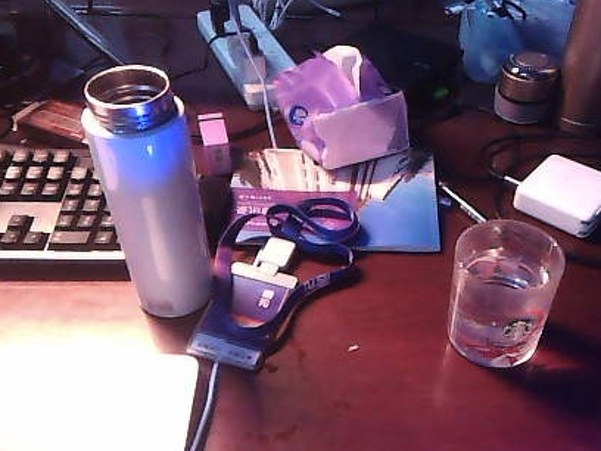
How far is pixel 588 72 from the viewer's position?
2.298 feet

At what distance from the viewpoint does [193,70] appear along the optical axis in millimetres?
896

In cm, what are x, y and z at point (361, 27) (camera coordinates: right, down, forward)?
(8.8, -28.1, 96.1)

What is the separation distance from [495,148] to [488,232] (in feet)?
0.908

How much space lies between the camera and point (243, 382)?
0.514 m

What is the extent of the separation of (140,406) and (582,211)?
0.422 m

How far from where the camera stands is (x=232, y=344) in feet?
1.758

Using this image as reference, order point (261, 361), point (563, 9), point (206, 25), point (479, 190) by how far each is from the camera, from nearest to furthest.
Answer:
point (261, 361) < point (479, 190) < point (563, 9) < point (206, 25)

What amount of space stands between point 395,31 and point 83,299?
1.745 ft

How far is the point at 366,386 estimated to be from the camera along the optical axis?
50.6 cm

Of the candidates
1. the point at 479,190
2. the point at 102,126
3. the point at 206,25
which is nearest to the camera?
the point at 102,126

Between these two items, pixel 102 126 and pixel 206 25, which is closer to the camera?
pixel 102 126

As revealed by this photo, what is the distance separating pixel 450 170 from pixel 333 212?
0.499ft

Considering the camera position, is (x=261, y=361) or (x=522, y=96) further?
(x=522, y=96)

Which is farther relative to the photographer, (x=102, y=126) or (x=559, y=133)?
(x=559, y=133)

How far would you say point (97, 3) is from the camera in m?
1.056

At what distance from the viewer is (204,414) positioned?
491 mm

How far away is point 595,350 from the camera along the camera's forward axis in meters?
0.522

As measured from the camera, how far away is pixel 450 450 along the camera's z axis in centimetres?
46.2

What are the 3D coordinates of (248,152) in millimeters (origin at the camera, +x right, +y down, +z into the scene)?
(-56, -79, 735)

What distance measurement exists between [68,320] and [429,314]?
0.986 ft

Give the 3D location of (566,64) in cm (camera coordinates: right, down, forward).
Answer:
(29.0, -17.7, 71.9)

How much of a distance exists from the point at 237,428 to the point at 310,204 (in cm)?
23.8
